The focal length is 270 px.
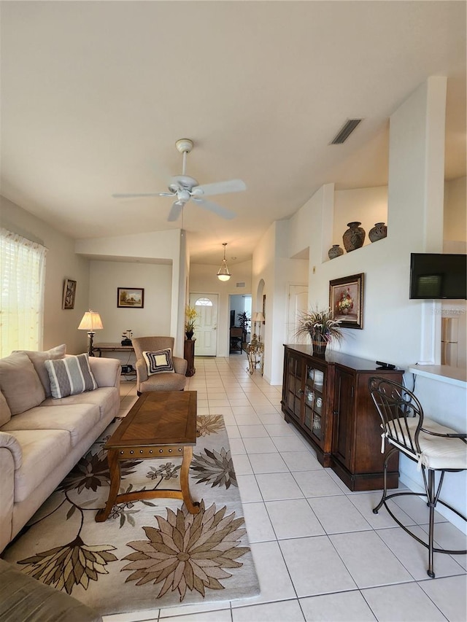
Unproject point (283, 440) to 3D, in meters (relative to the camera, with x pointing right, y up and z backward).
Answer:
(0.57, -1.47, -3.05)

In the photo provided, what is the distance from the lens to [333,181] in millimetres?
3906

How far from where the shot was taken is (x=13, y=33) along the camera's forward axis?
5.02ft

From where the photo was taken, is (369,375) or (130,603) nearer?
(130,603)

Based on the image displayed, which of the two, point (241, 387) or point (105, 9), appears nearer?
point (105, 9)

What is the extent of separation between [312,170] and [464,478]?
347 cm

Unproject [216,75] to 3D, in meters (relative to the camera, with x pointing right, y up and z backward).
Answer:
(-0.12, 1.71, -1.95)

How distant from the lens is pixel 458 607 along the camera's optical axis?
132 cm

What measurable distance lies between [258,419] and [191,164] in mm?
3302

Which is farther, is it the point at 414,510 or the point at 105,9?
the point at 414,510

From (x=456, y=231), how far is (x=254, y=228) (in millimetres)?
3451

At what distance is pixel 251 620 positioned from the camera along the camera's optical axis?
124 cm

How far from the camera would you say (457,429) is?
191cm

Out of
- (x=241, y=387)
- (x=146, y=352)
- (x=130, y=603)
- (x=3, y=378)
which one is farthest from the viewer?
(x=241, y=387)

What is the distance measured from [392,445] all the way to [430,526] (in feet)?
2.09

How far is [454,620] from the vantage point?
4.17ft

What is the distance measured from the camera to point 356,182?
3961 mm

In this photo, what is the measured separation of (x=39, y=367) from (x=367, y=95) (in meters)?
4.01

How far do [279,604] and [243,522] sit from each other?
1.76ft

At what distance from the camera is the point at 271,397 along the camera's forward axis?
463cm

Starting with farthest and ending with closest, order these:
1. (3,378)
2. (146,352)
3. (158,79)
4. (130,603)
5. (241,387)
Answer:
(241,387)
(146,352)
(3,378)
(158,79)
(130,603)

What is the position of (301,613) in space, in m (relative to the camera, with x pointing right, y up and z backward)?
(0.33, -1.45, -1.28)

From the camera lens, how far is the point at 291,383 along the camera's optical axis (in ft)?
11.6
